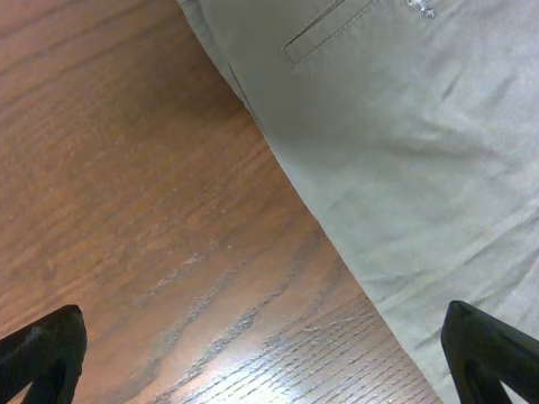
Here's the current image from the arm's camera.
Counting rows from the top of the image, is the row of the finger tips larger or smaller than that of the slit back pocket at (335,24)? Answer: The row number is larger for the finger tips.
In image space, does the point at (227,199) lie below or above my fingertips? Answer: In the picture, the point at (227,199) is above the fingertips.
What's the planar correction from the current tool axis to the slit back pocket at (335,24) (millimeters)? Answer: Shift 38 millimeters right and 76 millimeters up.
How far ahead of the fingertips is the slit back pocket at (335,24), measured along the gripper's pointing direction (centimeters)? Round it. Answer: Still 14 centimeters.
